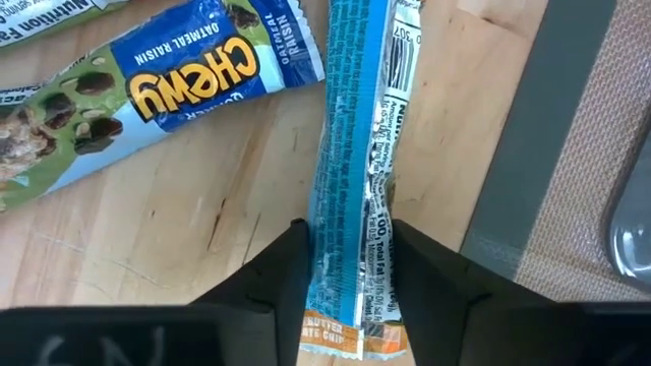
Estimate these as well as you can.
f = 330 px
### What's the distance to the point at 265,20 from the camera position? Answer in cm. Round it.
It's 9 centimetres away.

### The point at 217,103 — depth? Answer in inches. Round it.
The point at 217,103 sits about 4 inches away.

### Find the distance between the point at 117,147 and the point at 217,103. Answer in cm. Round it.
About 3 centimetres.

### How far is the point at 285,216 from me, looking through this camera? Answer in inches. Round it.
Approximately 4 inches.

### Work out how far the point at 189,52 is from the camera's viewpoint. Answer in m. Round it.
Close to 0.08 metres.

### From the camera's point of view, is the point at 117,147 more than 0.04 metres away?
yes

